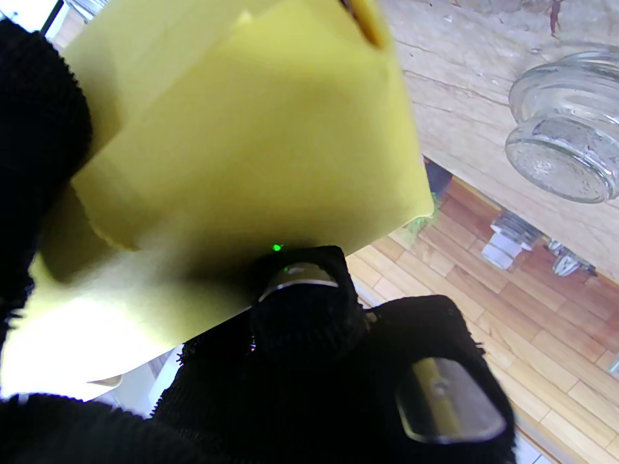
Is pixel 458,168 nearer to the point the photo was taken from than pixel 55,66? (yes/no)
No
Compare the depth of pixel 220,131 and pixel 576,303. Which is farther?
Pixel 576,303
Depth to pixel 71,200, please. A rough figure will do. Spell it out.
Three inches
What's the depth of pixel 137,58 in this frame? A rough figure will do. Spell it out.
Three inches
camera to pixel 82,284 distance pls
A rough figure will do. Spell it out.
Three inches
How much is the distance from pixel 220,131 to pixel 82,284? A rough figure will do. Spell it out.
Two inches
